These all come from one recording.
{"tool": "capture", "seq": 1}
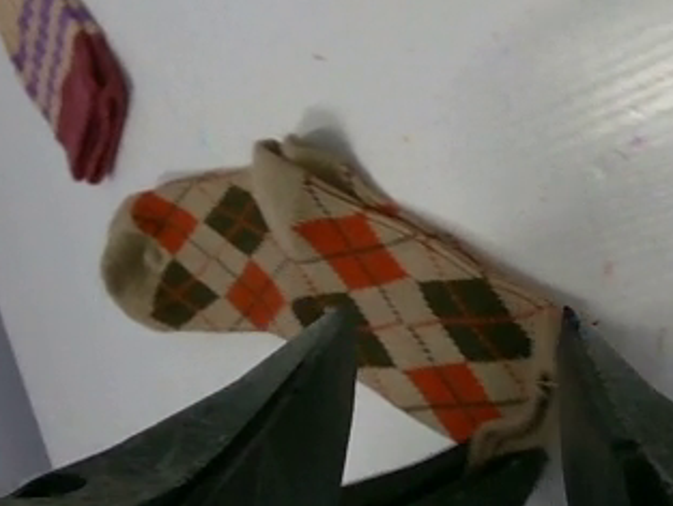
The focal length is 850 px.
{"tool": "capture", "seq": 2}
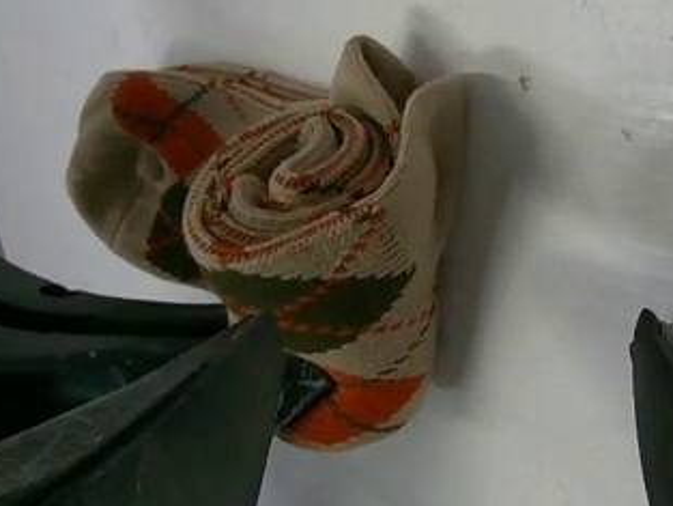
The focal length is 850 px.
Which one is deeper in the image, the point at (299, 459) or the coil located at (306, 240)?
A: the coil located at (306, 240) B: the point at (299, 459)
B: the point at (299, 459)
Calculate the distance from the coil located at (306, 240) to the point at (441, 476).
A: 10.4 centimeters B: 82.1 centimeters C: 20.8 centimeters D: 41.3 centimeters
A: 10.4 centimeters
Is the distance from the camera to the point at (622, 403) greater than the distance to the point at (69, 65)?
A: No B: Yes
A: No
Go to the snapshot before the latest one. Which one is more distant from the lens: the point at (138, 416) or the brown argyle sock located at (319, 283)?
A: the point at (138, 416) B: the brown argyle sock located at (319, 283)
A: the point at (138, 416)
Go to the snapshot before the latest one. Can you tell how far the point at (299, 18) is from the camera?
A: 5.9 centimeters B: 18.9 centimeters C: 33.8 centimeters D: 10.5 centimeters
C: 33.8 centimeters
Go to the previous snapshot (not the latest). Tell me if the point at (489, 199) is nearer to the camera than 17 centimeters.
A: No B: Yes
A: No
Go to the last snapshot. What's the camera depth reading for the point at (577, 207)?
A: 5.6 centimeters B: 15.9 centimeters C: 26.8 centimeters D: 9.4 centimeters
B: 15.9 centimeters
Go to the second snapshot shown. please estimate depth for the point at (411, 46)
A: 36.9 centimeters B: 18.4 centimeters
B: 18.4 centimeters
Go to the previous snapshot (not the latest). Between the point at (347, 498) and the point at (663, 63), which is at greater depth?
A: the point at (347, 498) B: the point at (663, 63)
A: the point at (347, 498)
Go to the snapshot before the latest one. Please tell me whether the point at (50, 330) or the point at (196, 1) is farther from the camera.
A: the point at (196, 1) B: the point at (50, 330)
B: the point at (50, 330)
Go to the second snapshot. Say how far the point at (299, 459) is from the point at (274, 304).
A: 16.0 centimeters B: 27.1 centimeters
A: 16.0 centimeters
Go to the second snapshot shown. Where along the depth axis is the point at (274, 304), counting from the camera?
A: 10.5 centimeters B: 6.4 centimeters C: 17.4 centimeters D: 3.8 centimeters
C: 17.4 centimeters
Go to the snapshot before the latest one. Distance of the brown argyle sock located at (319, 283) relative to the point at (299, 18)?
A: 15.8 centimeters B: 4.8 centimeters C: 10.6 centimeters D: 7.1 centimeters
C: 10.6 centimeters
